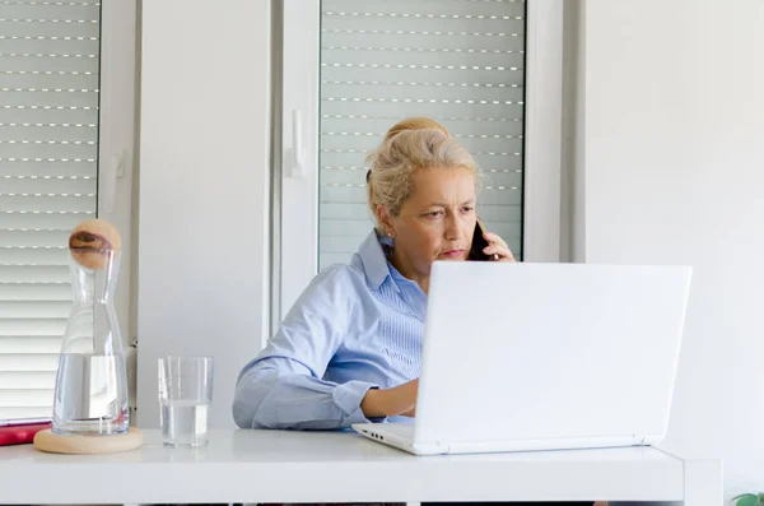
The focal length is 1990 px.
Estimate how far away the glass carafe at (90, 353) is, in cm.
274.3
